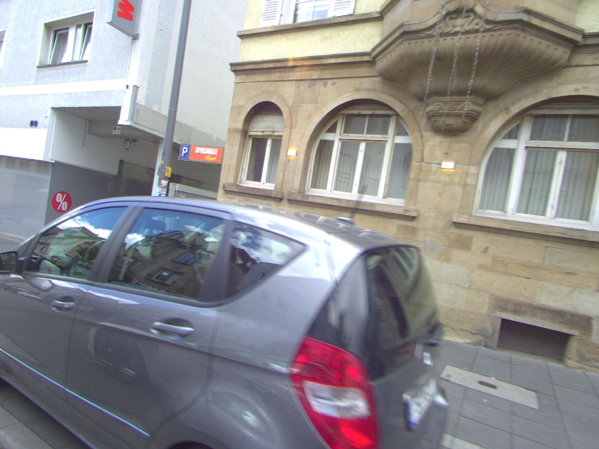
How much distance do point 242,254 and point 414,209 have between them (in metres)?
4.83

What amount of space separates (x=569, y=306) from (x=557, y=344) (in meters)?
0.58

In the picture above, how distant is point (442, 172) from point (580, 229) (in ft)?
6.44

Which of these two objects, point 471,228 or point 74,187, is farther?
point 74,187

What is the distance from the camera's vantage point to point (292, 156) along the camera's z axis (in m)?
7.23

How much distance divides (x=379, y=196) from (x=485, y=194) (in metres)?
1.72

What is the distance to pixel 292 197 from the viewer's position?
7064mm

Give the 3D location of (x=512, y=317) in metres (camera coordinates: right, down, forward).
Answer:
(3.00, 1.26, 5.33)

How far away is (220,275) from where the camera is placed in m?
3.47

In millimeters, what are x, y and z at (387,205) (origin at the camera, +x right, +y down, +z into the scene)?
(1541, -315, 6613)

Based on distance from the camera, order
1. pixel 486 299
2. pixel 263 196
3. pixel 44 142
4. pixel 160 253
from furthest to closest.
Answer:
pixel 44 142 > pixel 263 196 > pixel 486 299 > pixel 160 253

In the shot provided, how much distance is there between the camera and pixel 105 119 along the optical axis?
449 inches

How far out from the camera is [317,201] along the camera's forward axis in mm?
6817

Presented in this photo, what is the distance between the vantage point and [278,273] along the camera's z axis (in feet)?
10.2

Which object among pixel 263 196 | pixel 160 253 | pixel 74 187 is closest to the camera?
pixel 160 253

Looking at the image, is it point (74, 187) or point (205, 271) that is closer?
point (205, 271)

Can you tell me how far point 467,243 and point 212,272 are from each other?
402cm

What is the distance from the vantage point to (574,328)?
4.99 metres

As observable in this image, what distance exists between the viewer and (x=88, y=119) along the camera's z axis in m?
12.0

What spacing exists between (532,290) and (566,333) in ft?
2.08

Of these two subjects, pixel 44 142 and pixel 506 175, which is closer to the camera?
pixel 506 175

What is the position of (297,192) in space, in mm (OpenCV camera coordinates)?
(-41, -597, 7108)

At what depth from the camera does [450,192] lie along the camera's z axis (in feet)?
19.2
